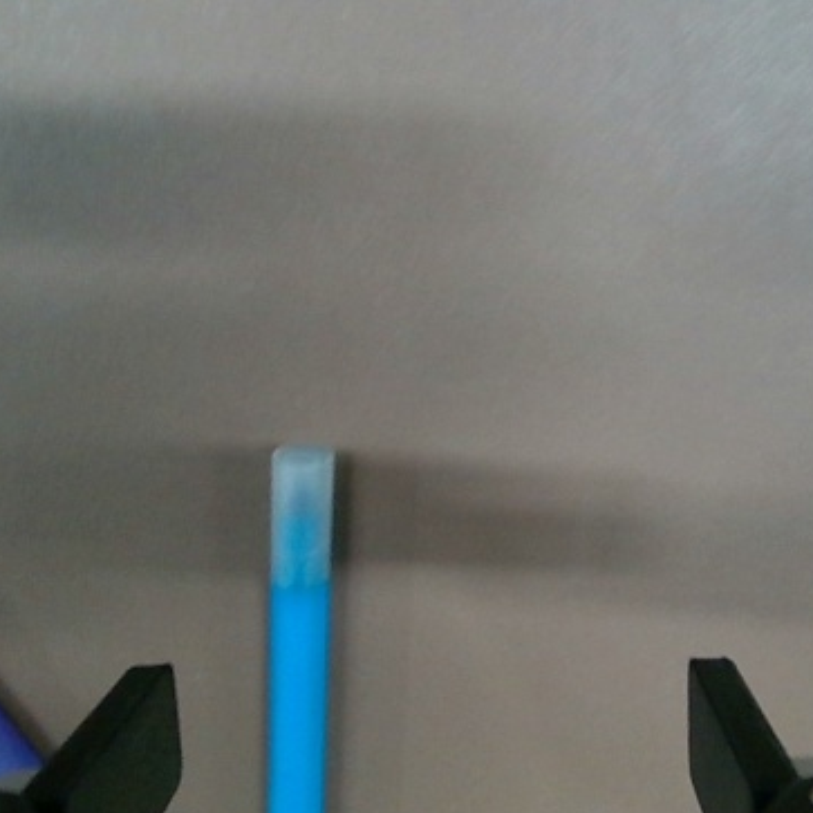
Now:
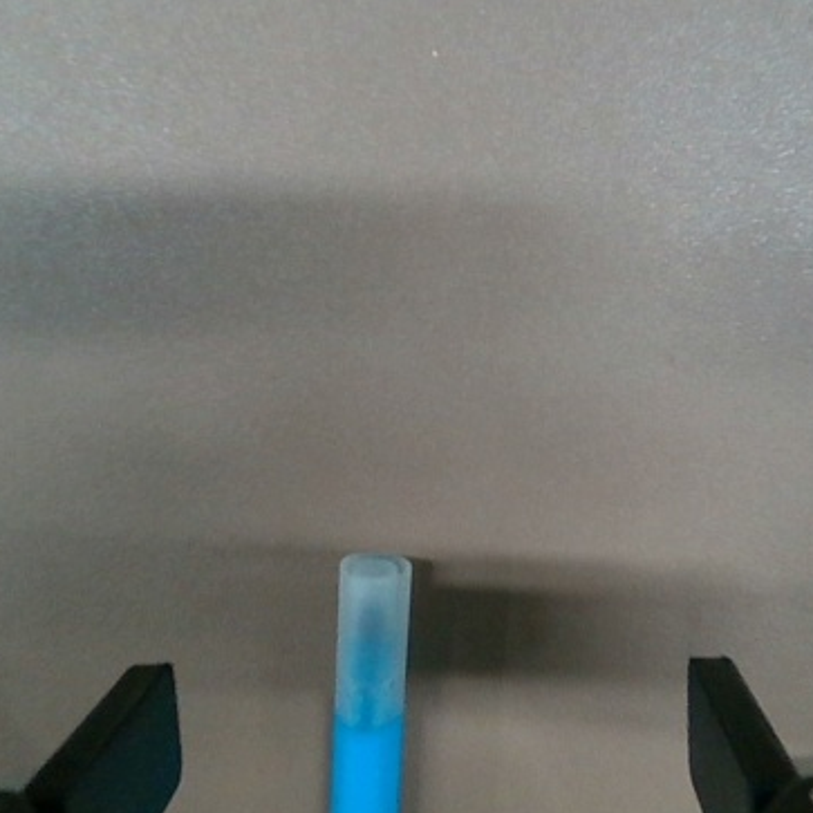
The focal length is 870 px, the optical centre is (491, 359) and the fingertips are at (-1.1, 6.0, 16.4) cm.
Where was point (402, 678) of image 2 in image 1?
[328, 549]
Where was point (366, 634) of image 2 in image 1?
[296, 513]
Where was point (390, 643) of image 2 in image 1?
[317, 520]
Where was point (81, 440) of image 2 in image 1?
[50, 343]
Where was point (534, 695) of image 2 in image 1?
[469, 568]
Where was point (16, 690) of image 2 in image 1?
out of view
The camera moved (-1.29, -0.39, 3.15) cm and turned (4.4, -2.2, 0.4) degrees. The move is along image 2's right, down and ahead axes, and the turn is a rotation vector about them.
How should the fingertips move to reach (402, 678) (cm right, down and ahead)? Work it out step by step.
In image 1: (328, 549)
Lens distortion: small
Without the rotation = (328, 549) rotated by (-4.4, 2.2, -0.4) degrees = (361, 620)
Shift in y = 620 - 678 = -58 px
Pixels from centre = 620 - 359 = 261 px
Depth = (focal length · move down - pixels from centre · move ahead) / shift = (870 · (-0.39) - 261 · 3.15) / (-58) = (-339.3 - 822.15) / (-58) = -1161.45 / (-58) = 20.0 cm
Right of the camera = (x - centre x) · depth / focal length = (402 - 491) · 20.0 / 870 = -2.0 cm
Down from the camera = (y - centre y) · depth / focal length = (678 - 359) · 20.0 / 870 = 7.3 cm
Offset = (right, down, depth) - fingertips = (-2.0, 7.3, 20.0) - (-1.1, 6.0, 16.4) = (-0.9, 1.3, 3.6) cm
Is that point where the fingertips would close? no
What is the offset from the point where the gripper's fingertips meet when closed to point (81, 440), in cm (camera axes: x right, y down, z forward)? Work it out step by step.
In image 1: (50, 343)
Lens distortion: small
Without the rotation = (50, 343) rotated by (-4.4, 2.2, -0.4) degrees = (91, 412)
Shift in y = 412 - 440 = -28 px
Pixels from centre = 412 - 359 = 53 px
Depth = (focal length · move down - pixels from centre · move ahead) / shift = (870 · (-0.39) - 53 · 3.15) / (-28) = (-339.3 - 166.95) / (-28) = -506.25 / (-28) = 18.1 cm
Right of the camera = (x - centre x) · depth / focal length = (81 - 491) · 18.1 / 870 = -8.5 cm
Down from the camera = (y - centre y) · depth / focal length = (440 - 359) · 18.1 / 870 = 1.7 cm
Offset = (right, down, depth) - fingertips = (-8.5, 1.7, 18.1) - (-1.1, 6.0, 16.4) = (-7.4, -4.3, 1.7) cm
Is that point where the fingertips would close? no
